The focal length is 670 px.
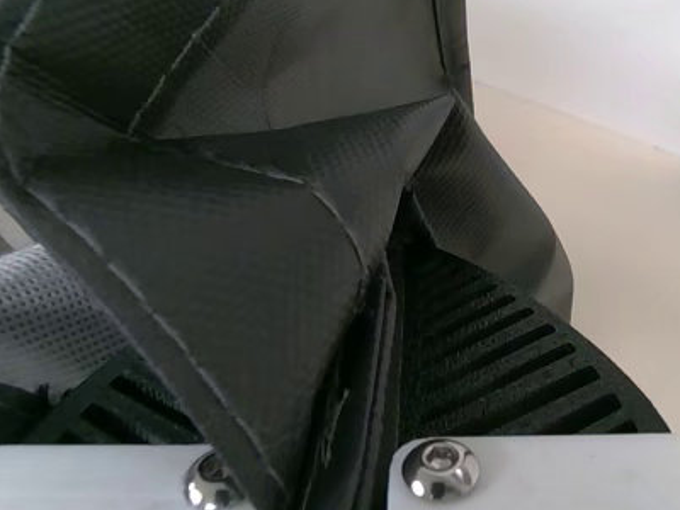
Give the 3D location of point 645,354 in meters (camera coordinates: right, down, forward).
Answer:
(0.185, 0.061, 0.389)

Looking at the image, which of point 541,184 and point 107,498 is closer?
point 107,498

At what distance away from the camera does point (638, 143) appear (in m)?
0.46

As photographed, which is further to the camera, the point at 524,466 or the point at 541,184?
the point at 541,184

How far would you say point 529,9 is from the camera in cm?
42.1

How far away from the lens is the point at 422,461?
66mm

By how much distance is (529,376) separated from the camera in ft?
0.28

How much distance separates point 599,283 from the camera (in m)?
0.42

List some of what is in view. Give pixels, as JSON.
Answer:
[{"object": "gray bag", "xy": [284, 56]}]

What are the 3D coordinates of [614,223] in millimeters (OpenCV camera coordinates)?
(185, -21, 432)

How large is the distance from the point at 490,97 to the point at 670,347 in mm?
229

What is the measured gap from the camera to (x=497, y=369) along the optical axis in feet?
0.28

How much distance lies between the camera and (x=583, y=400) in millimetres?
79

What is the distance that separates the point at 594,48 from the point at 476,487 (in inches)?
16.26

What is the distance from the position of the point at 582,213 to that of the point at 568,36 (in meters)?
0.12

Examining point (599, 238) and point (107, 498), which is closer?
point (107, 498)

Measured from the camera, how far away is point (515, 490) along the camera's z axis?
6.3 cm
